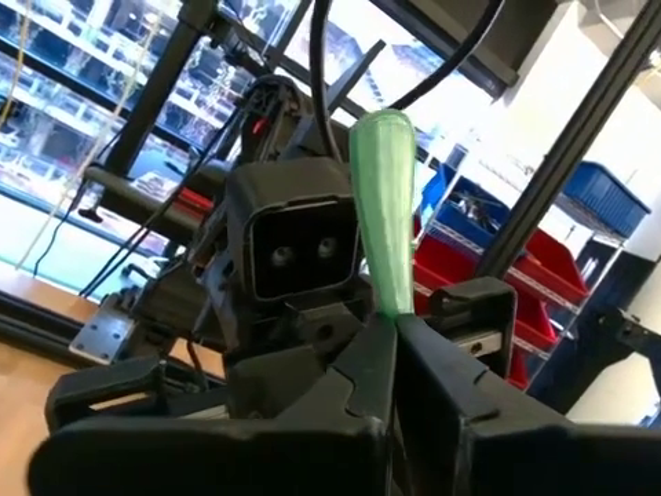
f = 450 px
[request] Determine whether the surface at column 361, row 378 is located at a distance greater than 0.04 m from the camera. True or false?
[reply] True.
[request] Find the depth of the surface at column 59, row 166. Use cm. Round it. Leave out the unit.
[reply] 283
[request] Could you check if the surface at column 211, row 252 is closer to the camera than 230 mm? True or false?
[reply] False.
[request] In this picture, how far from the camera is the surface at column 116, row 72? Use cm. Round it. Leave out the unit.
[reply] 280
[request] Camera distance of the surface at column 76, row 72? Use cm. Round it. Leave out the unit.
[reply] 275
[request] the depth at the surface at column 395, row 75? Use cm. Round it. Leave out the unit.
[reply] 300
